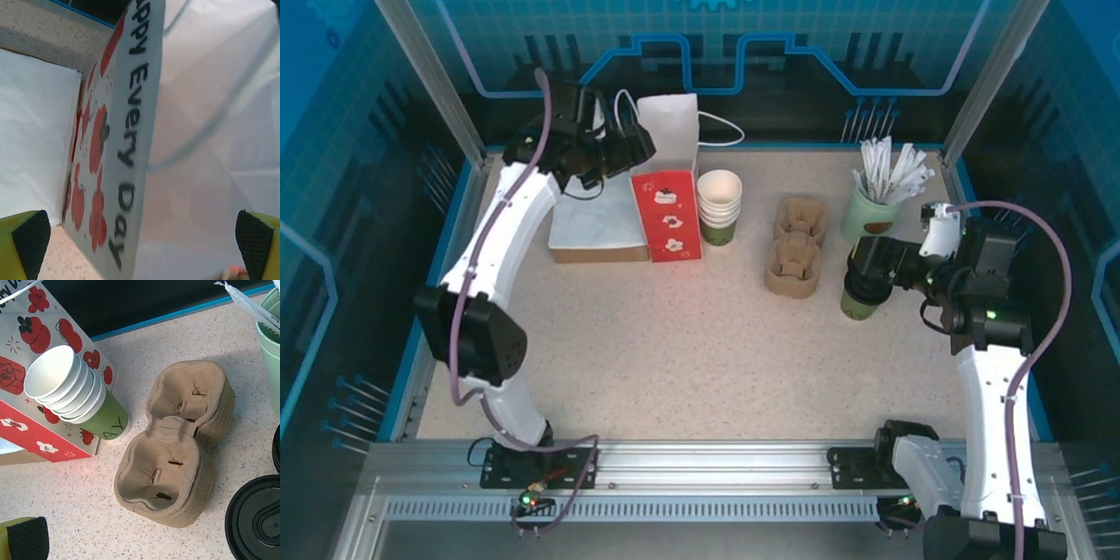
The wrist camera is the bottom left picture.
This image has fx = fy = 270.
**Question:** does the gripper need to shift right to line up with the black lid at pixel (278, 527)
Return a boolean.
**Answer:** True

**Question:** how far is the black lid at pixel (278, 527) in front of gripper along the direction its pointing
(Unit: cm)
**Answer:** 8.9 centimetres.

